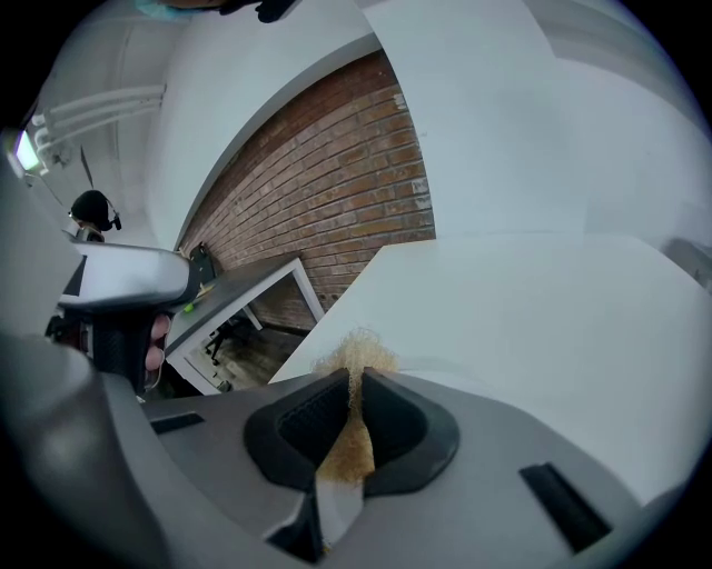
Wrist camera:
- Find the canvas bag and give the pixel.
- This photo doesn't show any canvas bag.
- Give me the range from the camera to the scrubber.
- It's about 11.1 centimetres away.
